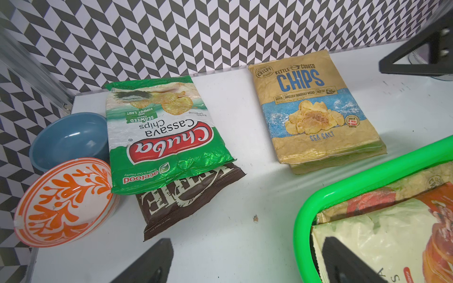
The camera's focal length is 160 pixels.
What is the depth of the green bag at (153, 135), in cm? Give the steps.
Actual size ~ 20.0 cm
Opposite edges: (108, 139), (216, 130)
Apparent size = sqrt((216 - 108)**2 + (139 - 130)**2) = 108 px
Depth = focal length * actual size / apparent size = 160 * 20.0 / 108 = 29.6 cm
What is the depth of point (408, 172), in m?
0.226
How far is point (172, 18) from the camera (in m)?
0.353
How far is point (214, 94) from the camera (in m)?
0.424
